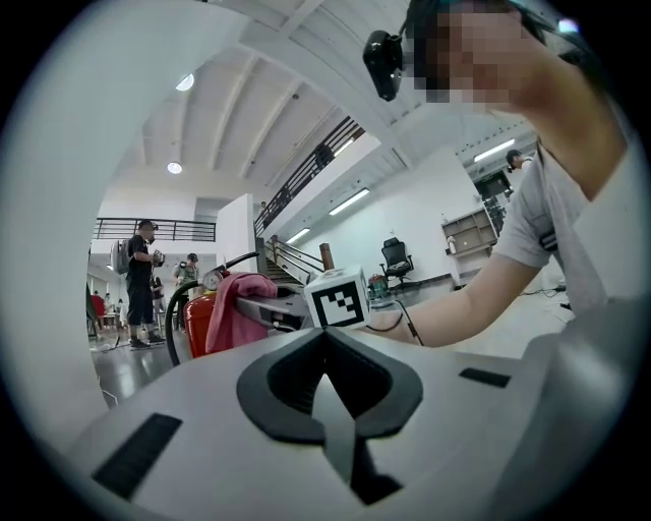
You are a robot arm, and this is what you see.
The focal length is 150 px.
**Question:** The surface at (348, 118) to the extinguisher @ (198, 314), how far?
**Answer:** Around 4.28 meters.

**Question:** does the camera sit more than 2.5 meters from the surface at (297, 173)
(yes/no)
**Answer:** Yes.

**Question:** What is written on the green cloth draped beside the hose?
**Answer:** The cloth is pink or reddish rather than green, and no writing is visible on it.

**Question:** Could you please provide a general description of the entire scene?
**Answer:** The photo shows a bright indoor space with white walls, a high ceiling, a staircase and railed upper levels. A person wearing a head-mounted device reaches in from the right, near a cube bearing a black-and-white marker and a cloth draped beside a red object. Other people are standing in the background on the left.

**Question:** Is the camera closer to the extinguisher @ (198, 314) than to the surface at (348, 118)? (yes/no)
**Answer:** Yes.

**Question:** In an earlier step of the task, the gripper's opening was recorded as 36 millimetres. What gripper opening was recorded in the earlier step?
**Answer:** The recorded gripper opening was 36 millimetres.

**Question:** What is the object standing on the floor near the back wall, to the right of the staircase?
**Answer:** It is a black office chair.

